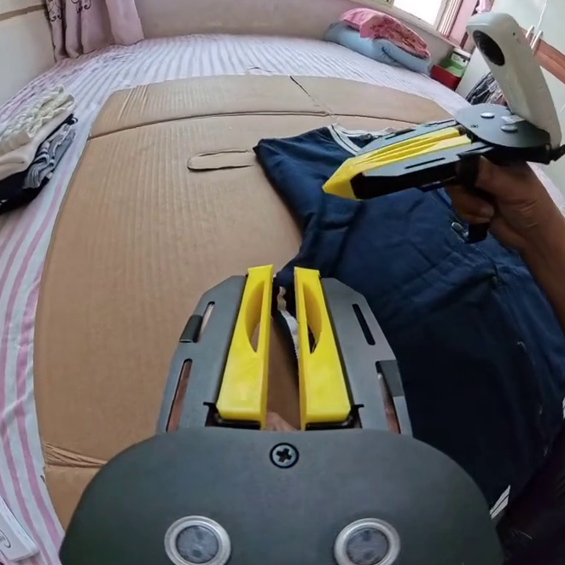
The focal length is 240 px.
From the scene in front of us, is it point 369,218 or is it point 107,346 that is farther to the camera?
point 369,218

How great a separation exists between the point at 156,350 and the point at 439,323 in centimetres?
35.7

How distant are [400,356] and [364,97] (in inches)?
34.79

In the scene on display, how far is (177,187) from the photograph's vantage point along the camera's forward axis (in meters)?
0.350

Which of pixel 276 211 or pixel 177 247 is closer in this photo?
pixel 177 247

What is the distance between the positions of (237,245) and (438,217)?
375mm

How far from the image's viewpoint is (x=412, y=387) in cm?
24.3

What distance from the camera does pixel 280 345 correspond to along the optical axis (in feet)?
0.840

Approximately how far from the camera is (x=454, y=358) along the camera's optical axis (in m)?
0.267

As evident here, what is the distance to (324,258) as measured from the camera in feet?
1.006

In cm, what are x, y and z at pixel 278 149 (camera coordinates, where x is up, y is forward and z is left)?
(25.3, 41.7, 0.6)

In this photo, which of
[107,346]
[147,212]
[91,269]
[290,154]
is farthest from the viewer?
[290,154]

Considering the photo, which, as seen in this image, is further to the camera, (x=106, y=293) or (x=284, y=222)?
(x=284, y=222)

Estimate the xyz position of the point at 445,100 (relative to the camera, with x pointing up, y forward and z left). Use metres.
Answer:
(1.226, 1.123, -1.141)

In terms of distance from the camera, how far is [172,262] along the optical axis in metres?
0.287

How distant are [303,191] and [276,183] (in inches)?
2.03

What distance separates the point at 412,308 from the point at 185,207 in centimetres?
35.6

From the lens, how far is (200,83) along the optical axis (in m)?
0.575

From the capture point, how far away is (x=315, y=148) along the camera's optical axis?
0.445m

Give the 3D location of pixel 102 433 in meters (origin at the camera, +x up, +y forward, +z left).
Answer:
(-0.162, 0.179, 0.185)

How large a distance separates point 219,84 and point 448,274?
79.9 centimetres

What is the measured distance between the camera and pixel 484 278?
33.1 centimetres

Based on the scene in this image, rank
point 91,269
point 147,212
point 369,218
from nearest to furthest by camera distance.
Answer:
point 91,269 < point 147,212 < point 369,218
